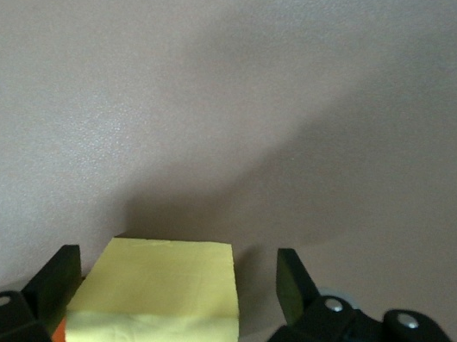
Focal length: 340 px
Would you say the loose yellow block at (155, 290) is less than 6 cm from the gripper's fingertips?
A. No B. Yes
B. Yes
